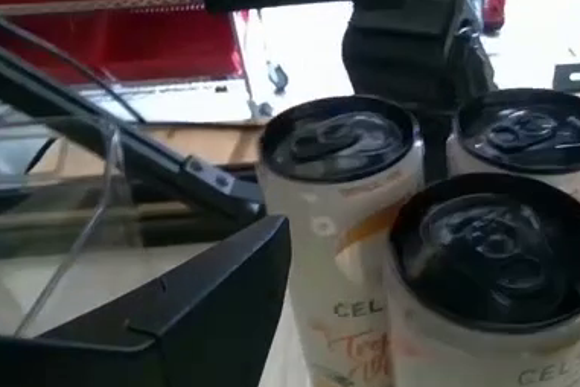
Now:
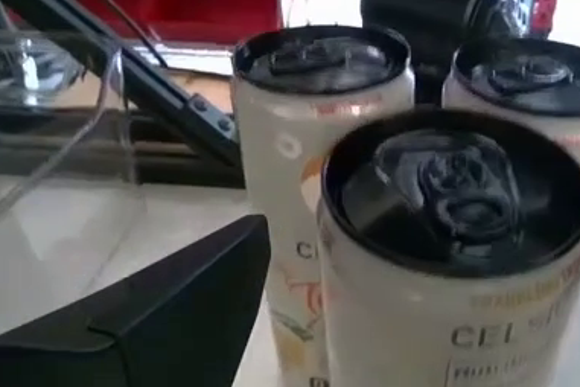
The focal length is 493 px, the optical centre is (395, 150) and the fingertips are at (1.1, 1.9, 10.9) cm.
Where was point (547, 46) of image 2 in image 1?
[532, 98]
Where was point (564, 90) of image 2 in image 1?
[555, 144]
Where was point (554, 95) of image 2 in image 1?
[549, 150]
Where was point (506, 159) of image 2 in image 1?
[532, 218]
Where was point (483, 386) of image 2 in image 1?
out of view
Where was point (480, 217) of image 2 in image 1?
[524, 275]
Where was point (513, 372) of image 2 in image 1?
out of view
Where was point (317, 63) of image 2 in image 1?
[335, 145]
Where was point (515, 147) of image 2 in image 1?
[537, 205]
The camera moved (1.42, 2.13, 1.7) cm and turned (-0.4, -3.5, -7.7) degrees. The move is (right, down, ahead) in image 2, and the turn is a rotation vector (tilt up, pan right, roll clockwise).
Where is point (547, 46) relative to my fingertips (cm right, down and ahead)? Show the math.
Same point in image 1: (532, 98)
Lens distortion: small
With the camera's turn undone = (532, 98) rotated by (0.4, 3.5, 7.7) degrees = (571, 115)
Shift in y = 115 − 46 = 69 px
Pixels from centre = 115 − 150 = -35 px
Depth = (focal length × move down − pixels from centre × move ahead) ÷ shift = (493 × 2.13 − (-35) × 1.7) ÷ 69 = (1050.09 − (-59.5)) ÷ 69 = 1109.59 ÷ 69 = 16.1 cm
Right of the camera = (x − centre x) × depth ÷ focal length = (547 − 395) × 16.1 ÷ 493 = 5.0 cm
Down from the camera = (y − centre y) × depth ÷ focal length = (46 − 150) × 16.1 ÷ 493 = -3.4 cm
From the fingertips = (right, down, depth) − fingertips = (5.0, -3.4, 16.1) − (1.1, 1.9, 10.9) = (3.9, -5.3, 5.2) cm
Between the fingers? no
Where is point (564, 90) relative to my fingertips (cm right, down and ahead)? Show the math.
Same point in image 1: (555, 144)
Lens distortion: small
With the camera's turn undone = (555, 144) rotated by (0.4, 3.5, 7.7) degrees = (588, 164)
Shift in y = 164 − 90 = 74 px
Pixels from centre = 164 − 150 = 14 px
Depth = (focal length × move down − pixels from centre × move ahead) ÷ shift = (493 × 2.13 − 14 × 1.7) ÷ 74 = (1050.09 − 23.8) ÷ 74 = 1026.29 ÷ 74 = 13.9 cm
Right of the camera = (x − centre x) × depth ÷ focal length = (564 − 395) × 13.9 ÷ 493 = 4.8 cm
Down from the camera = (y − centre y) × depth ÷ focal length = (90 − 150) × 13.9 ÷ 493 = -1.7 cm
From the fingertips = (right, down, depth) − fingertips = (4.8, -1.7, 13.9) − (1.1, 1.9, 10.9) = (3.7, -3.6, 3.0) cm
Between the fingers? no
